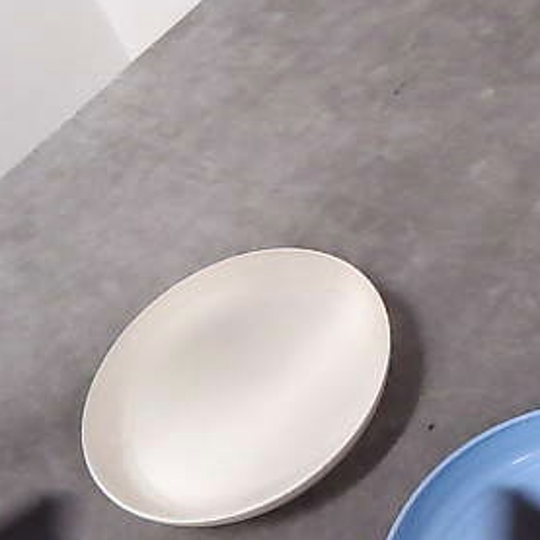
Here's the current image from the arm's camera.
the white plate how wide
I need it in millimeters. about 195 millimetres
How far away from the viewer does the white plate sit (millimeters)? about 538 millimetres
